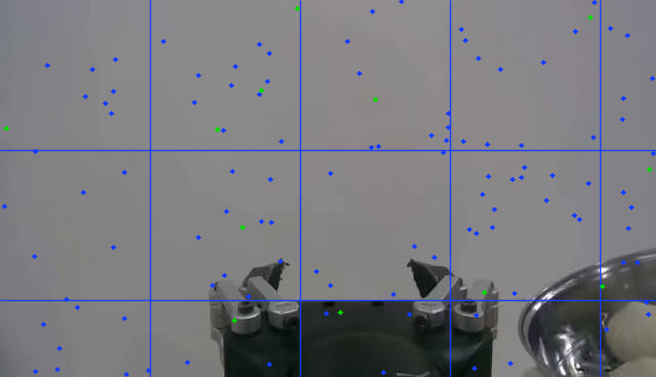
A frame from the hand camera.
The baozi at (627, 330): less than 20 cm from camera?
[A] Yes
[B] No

B

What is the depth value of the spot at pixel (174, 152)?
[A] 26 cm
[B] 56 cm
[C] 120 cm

B

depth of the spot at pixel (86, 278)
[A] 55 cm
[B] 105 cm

A

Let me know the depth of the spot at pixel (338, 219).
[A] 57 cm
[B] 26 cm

A

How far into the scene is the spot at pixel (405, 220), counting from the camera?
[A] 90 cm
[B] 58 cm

B

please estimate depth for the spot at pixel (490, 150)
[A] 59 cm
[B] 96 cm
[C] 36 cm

A

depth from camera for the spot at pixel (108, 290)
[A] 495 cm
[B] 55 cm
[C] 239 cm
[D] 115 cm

B

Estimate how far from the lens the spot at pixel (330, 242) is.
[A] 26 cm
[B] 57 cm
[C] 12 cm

B

